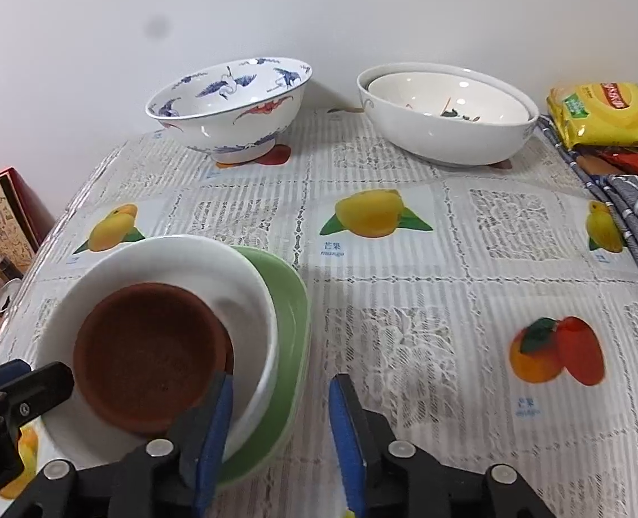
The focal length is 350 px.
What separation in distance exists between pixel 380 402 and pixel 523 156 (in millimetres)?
336

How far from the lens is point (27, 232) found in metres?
0.53

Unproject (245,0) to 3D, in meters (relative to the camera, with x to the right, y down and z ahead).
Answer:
(-0.080, -0.330, 0.343)

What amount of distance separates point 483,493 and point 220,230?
0.27m

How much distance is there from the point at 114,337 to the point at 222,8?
1.365 ft

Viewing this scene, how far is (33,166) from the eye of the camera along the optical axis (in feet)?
1.58

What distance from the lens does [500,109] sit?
1.140 ft

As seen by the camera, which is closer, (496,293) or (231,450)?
(231,450)

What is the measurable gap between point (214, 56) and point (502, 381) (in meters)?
0.47

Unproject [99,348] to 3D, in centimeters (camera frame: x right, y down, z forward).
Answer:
(-10.1, 4.0, 13.3)

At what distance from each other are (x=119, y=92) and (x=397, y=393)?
1.718 feet

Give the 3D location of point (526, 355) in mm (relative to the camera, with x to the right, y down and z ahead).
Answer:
(135, 57, 189)

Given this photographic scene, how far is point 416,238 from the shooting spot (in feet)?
0.86

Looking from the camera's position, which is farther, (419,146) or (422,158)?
(422,158)

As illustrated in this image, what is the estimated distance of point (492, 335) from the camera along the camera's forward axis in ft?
0.66

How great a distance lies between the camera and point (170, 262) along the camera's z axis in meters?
0.18

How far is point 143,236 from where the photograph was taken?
0.29 metres

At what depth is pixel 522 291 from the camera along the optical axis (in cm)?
22.3

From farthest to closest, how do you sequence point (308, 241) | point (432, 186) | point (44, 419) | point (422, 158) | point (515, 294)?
point (422, 158)
point (432, 186)
point (308, 241)
point (515, 294)
point (44, 419)

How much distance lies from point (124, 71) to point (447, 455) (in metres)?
0.56

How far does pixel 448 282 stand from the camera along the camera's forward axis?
232 millimetres

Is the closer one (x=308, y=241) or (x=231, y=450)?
(x=231, y=450)

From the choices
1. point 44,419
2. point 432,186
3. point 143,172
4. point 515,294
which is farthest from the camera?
point 143,172
